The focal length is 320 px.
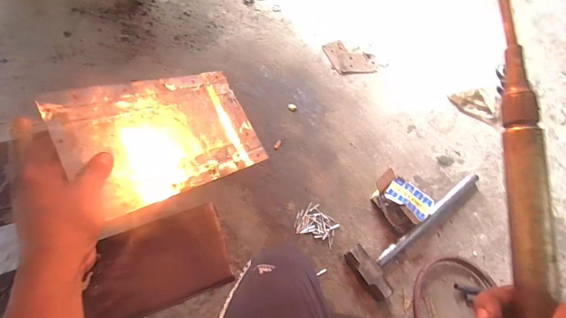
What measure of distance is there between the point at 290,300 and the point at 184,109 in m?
0.353

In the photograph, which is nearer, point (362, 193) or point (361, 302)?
point (361, 302)

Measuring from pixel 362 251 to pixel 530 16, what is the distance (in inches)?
45.16

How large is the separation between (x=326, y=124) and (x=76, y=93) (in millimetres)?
767

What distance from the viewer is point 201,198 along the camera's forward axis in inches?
35.42

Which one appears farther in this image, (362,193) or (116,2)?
(116,2)

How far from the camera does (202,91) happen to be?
48.9 centimetres

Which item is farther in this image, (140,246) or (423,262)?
(423,262)

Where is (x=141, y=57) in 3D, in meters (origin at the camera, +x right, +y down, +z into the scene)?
(-0.490, -0.352, 1.126)

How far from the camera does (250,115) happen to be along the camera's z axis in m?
1.031

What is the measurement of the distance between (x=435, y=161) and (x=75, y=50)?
4.163 feet

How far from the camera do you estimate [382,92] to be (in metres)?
1.093

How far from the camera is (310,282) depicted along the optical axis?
23.58 inches

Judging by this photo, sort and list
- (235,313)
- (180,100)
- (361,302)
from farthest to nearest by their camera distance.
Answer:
(361,302)
(235,313)
(180,100)

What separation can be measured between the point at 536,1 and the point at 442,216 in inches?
40.39

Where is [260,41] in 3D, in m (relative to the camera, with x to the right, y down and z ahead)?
(-0.080, -0.423, 1.165)

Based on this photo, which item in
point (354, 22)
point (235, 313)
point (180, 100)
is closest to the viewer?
point (180, 100)

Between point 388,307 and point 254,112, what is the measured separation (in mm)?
679

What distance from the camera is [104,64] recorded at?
3.658ft

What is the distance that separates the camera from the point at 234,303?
0.555 m

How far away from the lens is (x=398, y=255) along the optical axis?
893 mm

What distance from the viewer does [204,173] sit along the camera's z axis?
44.1 cm

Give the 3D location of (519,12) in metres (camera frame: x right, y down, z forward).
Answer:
(0.896, -0.556, 1.230)
